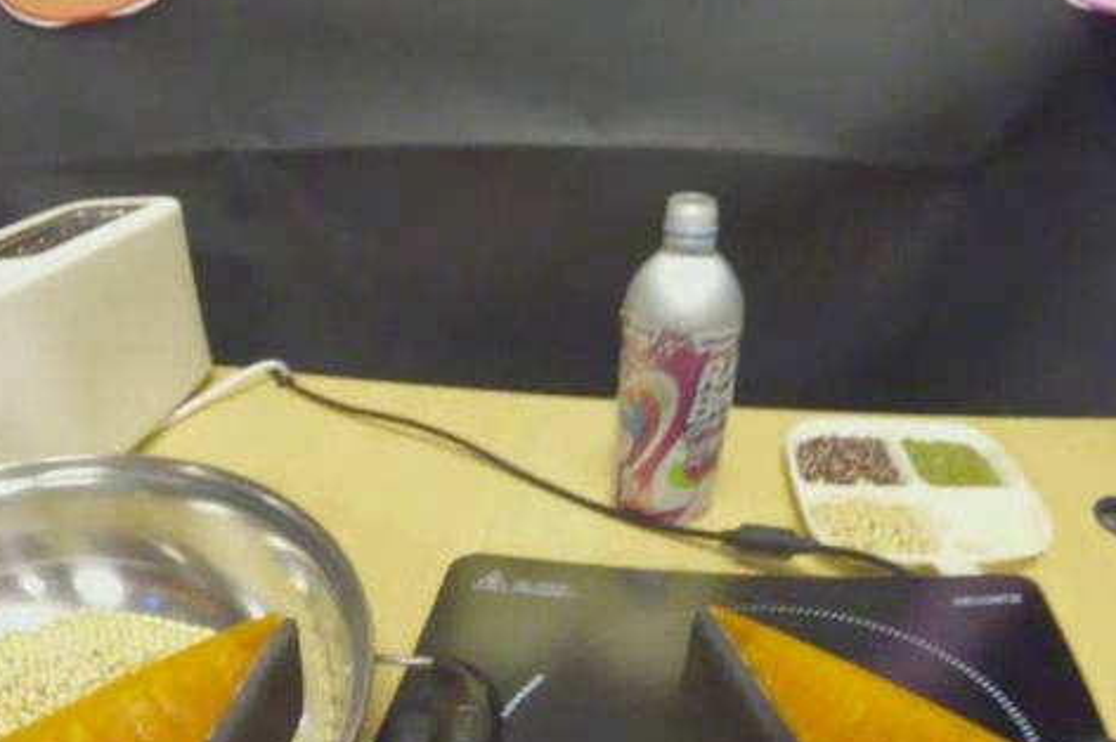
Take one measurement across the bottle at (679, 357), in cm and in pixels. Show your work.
True size ≈ 6.4 cm
Opposite edges: (620, 354), (738, 361)
Apparent size = sqrt((738 - 620)^2 + (361 - 354)^2) = 118 px
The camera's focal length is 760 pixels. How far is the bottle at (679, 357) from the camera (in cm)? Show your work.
Distance from the camera = focal length * true size / apparent size = 760 * 6.4 / 118 = 41.2 cm
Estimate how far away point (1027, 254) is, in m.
0.56
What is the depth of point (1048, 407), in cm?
61.1
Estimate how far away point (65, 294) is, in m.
0.41
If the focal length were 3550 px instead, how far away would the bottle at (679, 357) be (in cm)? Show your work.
Distance from the camera = focal length * true size / apparent size = 3550 * 6.4 / 118 = 192.5 cm
